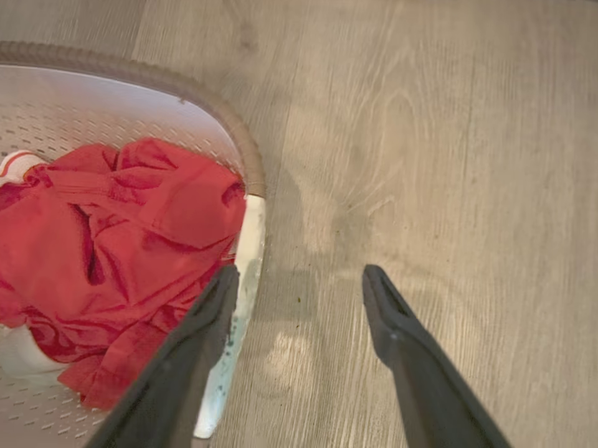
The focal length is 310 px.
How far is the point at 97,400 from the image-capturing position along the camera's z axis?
21.6cm

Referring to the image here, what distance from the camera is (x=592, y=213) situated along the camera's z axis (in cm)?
29.5

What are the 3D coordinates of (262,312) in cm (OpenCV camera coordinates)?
(-3.6, 8.6, 30.0)

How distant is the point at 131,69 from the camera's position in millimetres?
171

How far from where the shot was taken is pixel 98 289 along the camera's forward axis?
0.23 metres

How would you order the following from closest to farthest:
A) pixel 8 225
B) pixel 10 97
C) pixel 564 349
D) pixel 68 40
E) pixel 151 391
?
pixel 151 391 < pixel 10 97 < pixel 8 225 < pixel 564 349 < pixel 68 40

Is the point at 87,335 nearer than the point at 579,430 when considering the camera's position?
Yes

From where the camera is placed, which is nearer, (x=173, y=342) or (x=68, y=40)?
(x=173, y=342)

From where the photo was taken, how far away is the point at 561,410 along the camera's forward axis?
27.6 cm

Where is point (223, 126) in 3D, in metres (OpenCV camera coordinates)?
(-0.041, -0.053, 0.166)

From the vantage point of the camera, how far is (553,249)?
0.29 metres

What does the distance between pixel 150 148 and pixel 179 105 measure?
6.5cm

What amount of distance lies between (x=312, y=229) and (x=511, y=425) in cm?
25.9

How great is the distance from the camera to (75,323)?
23.8 centimetres

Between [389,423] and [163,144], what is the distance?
0.31 metres

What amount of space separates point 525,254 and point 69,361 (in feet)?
1.36

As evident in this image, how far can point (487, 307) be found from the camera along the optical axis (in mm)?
290

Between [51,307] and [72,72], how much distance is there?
0.583 feet

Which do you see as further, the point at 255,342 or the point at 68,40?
the point at 68,40

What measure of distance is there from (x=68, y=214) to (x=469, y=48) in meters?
0.41

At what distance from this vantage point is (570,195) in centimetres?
29.8

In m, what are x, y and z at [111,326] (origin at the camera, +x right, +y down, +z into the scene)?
(-0.148, 0.082, 0.238)

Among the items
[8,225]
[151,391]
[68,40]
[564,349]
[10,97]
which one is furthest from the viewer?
[68,40]
